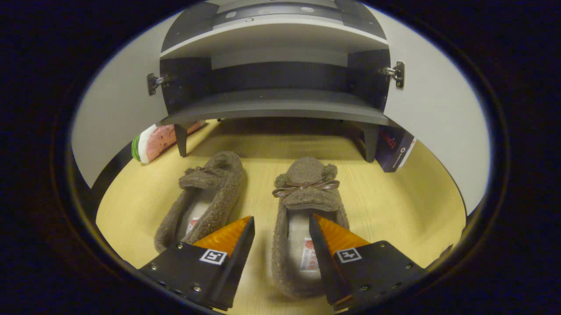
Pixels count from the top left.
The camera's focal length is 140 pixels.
Input: Check: the shoe cabinet near (276, 111) nearer than 41 cm to camera? Return a boolean.
Output: true
Input: Camera distance of pixel (274, 138)? (Unit: centimeters) Leave out the unit.
Output: 34.0
Input: How far is the dark box near (394, 148) away from the shoe cabinet near (276, 111)? (Unit: centimeters) Leave out the unit.
Output: 23.6
